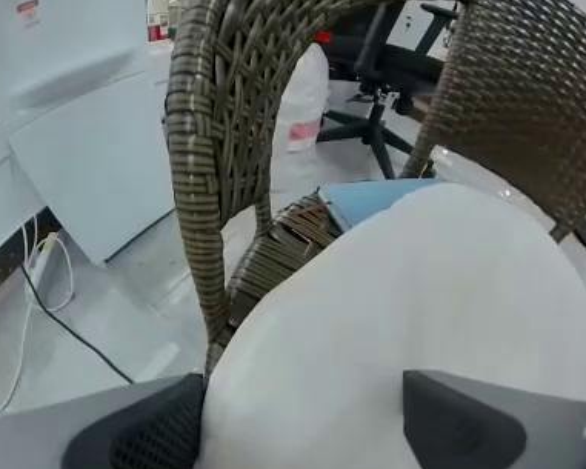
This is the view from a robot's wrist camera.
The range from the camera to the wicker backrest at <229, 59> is 9 cm.
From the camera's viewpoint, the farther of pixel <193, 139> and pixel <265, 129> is pixel <265, 129>.
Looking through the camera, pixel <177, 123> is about 8 cm away.
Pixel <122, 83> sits 36 cm from the camera.
